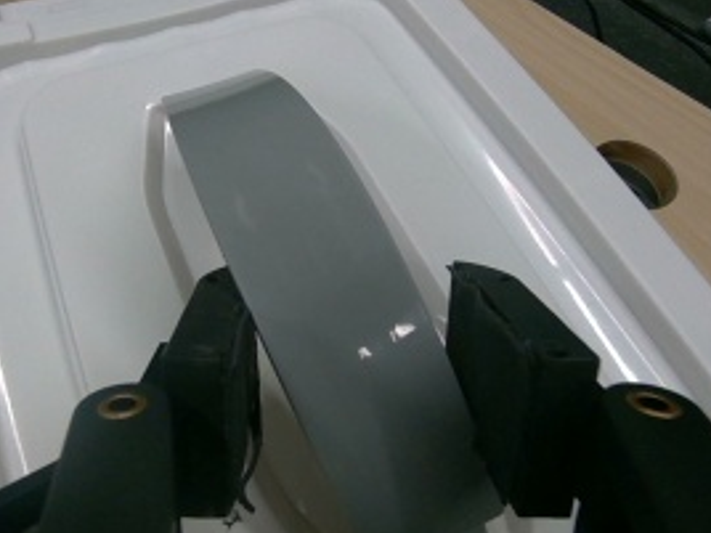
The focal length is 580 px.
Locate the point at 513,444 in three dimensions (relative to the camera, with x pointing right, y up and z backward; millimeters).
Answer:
(21, -24, -80)

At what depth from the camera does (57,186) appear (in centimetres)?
18.0

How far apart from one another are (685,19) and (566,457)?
1.749 metres

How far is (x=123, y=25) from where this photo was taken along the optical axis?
0.207 metres

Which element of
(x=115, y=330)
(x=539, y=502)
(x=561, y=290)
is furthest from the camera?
(x=561, y=290)

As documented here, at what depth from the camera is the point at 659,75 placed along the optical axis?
1.393 metres

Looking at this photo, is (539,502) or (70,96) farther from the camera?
(70,96)

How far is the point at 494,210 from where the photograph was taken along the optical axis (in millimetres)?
199

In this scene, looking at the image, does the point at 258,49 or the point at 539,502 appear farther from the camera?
the point at 258,49

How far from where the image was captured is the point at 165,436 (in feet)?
0.200

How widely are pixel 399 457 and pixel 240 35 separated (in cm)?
18.5

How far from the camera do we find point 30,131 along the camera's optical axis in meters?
0.188

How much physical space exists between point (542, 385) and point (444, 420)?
2.2 centimetres

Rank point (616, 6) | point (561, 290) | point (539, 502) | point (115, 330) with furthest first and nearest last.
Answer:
point (616, 6) > point (561, 290) > point (115, 330) > point (539, 502)

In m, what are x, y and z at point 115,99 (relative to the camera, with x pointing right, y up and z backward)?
(-0.085, 0.059, -0.198)

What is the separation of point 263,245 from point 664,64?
5.188 feet

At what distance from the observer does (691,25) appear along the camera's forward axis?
1500mm

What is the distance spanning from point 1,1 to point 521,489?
41.2cm

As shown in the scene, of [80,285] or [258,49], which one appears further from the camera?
[258,49]

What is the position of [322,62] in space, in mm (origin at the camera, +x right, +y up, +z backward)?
(-13, 78, -219)

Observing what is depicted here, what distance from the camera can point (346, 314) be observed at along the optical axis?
3.61 inches

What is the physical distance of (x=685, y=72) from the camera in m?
1.409

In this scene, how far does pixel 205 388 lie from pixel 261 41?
18.1cm
